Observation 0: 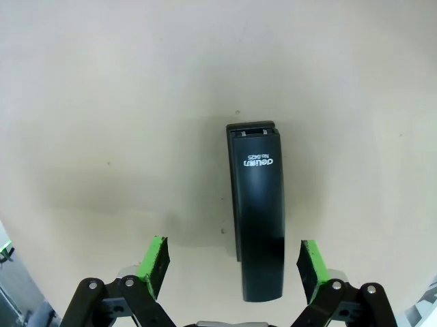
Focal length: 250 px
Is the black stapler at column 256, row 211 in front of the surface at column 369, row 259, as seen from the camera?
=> Yep
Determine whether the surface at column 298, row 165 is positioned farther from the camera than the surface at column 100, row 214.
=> Nope
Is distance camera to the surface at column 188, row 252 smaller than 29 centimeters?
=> Yep
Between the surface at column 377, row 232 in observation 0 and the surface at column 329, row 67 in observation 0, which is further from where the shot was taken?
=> The surface at column 377, row 232 in observation 0
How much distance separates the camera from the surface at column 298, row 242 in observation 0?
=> 18.8 centimeters
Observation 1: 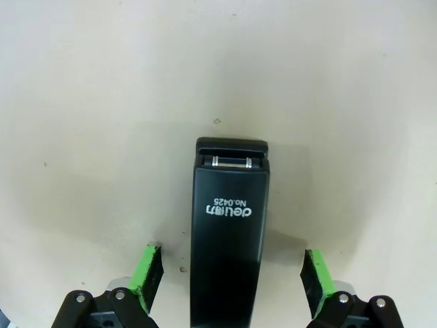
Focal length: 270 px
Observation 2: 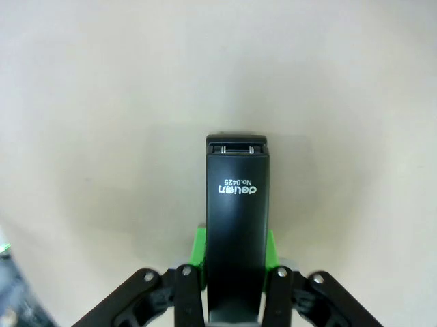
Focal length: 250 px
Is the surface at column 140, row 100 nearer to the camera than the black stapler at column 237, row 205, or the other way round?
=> The black stapler at column 237, row 205
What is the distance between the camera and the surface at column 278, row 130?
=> 13.1 centimeters
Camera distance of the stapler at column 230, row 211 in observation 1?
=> 11.0 centimeters
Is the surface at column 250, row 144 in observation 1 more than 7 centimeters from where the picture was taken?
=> Yep
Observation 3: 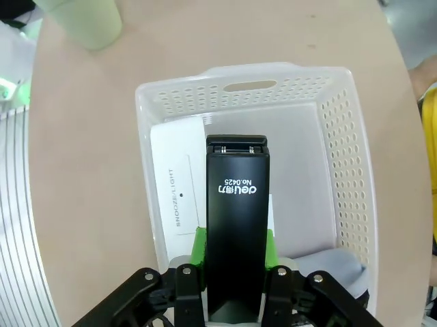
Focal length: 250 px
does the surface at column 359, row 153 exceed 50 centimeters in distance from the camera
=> Nope
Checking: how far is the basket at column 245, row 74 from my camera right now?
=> 19.9 centimeters
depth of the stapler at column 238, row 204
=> 10.3 centimeters
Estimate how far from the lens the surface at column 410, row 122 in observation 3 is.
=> 25.2 centimeters
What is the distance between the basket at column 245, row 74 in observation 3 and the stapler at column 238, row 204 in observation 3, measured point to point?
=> 13.7 centimeters
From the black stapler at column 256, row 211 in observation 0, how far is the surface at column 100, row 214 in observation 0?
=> 14.5 centimeters
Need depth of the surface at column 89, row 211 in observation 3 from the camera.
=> 28.7 centimeters
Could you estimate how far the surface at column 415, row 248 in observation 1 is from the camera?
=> 12.8 centimeters
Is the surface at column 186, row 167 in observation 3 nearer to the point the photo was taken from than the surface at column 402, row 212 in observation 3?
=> Yep
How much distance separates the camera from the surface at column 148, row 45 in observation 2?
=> 12.8 centimeters
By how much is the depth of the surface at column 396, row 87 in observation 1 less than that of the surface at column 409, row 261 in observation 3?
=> 13.7 centimeters
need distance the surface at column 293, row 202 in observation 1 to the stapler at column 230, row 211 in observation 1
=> 3.8 centimeters
